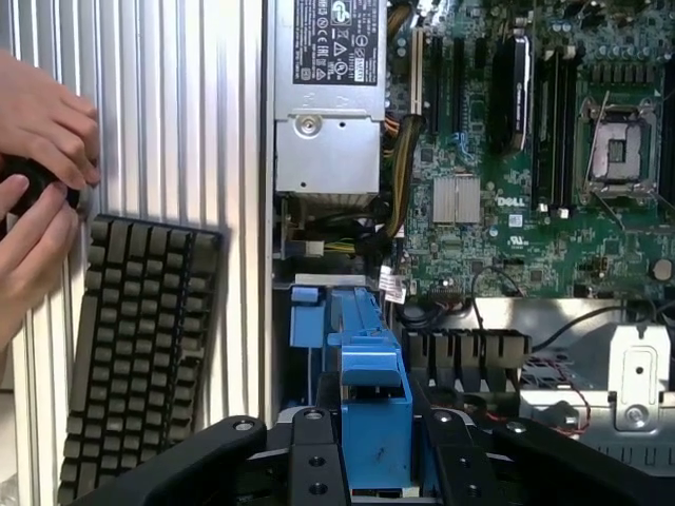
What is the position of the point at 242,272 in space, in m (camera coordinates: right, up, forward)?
(-0.097, -0.015, 0.424)

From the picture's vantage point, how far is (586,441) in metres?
0.330

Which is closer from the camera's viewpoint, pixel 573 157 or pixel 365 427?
pixel 365 427

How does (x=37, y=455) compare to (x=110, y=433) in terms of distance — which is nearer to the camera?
(x=110, y=433)

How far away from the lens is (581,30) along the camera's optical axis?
391mm

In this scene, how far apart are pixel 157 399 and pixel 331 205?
255 millimetres

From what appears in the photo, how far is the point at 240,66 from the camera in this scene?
0.414m

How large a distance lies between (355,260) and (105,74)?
1.041 ft

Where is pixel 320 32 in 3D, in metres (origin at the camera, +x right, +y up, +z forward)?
(-0.010, 0.135, 0.246)

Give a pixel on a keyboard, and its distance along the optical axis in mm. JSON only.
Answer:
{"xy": [138, 349], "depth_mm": 395}

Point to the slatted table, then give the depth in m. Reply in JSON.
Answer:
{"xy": [237, 127], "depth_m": 0.418}

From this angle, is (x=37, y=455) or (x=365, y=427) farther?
(x=37, y=455)

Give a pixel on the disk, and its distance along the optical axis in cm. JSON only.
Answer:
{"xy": [374, 405], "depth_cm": 11.5}

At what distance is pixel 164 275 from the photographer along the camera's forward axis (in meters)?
0.394

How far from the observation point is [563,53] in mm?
376

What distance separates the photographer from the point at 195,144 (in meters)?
0.420

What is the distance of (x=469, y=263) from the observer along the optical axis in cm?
40.3

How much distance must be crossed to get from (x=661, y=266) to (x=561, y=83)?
202mm

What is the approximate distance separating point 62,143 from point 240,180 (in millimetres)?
158

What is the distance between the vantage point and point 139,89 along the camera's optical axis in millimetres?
416
